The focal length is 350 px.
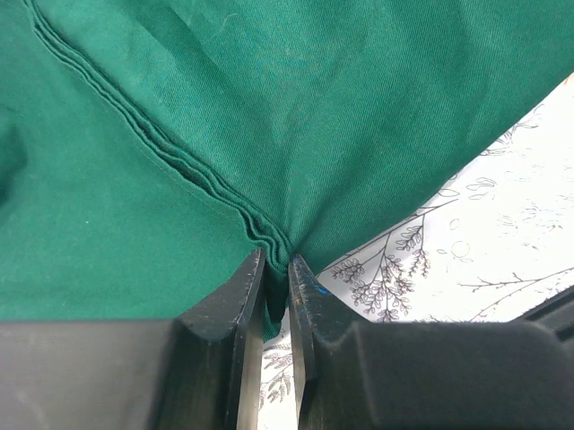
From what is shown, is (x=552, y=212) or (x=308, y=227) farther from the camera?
(x=552, y=212)

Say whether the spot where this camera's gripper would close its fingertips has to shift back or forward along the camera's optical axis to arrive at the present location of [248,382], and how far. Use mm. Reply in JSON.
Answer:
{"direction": "back", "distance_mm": 71}

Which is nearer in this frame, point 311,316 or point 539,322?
point 311,316

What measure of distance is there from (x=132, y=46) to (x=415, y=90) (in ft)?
0.41

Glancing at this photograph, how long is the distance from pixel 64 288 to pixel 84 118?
0.12 m

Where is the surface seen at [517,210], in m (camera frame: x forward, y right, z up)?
(0.176, 0.120, 0.004)

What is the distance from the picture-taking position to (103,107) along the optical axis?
193 millimetres

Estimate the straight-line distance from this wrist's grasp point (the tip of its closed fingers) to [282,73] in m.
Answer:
0.08

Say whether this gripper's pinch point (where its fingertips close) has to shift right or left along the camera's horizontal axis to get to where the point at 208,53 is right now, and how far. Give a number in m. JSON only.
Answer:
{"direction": "left", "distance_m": 0.031}

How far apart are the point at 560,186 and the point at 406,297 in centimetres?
9.4

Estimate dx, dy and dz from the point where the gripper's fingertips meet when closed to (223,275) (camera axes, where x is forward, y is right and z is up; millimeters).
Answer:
(35, -28, -12)

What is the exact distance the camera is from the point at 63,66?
0.20 m

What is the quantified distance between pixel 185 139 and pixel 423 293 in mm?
152

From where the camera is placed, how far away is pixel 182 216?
0.19 m

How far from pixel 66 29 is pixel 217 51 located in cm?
7.4

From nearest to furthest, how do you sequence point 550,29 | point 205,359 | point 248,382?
point 205,359 < point 248,382 < point 550,29

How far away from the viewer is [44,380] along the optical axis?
3.0 centimetres

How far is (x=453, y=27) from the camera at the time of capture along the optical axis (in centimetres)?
14.2

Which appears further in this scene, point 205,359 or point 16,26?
point 16,26

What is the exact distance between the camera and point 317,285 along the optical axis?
4.05 inches

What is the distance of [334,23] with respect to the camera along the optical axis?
0.499ft

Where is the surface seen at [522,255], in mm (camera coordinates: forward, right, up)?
(179, 125, -19)

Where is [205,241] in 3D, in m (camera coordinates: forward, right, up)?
(0.186, -0.039, -0.012)

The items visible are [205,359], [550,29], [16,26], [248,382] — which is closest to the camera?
[205,359]

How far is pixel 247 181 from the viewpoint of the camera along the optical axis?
145 mm

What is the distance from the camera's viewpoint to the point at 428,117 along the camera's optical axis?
0.469 ft
